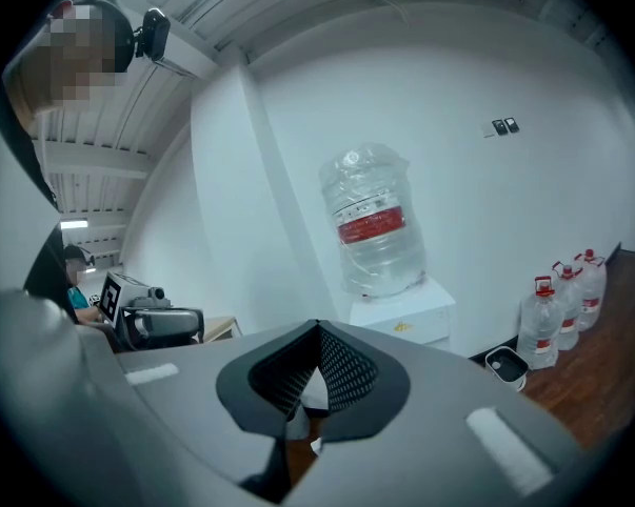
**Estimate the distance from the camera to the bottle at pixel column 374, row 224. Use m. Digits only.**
0.395

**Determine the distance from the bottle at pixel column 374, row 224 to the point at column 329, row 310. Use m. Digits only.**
0.576

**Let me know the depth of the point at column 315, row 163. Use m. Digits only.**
0.807

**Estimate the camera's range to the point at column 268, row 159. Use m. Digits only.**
0.700

